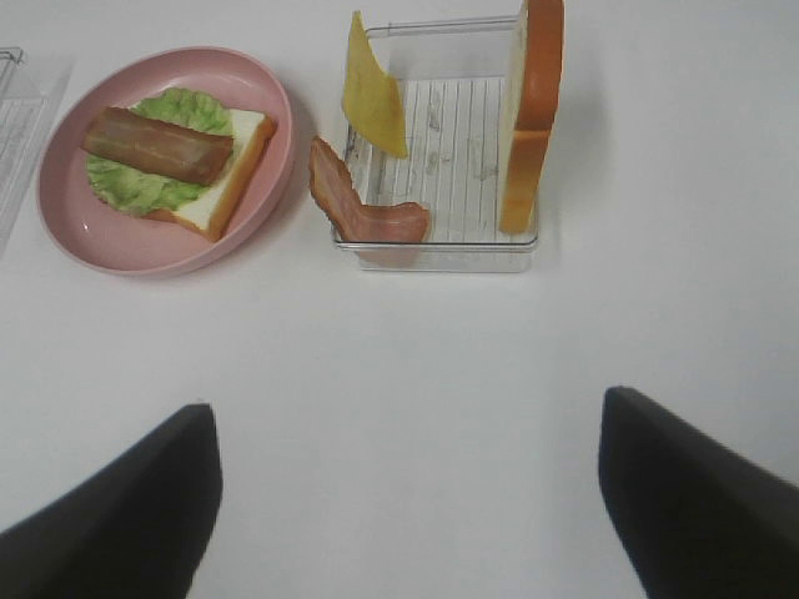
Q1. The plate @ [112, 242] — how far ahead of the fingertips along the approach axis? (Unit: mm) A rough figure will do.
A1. 358mm

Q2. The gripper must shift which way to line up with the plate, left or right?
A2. left

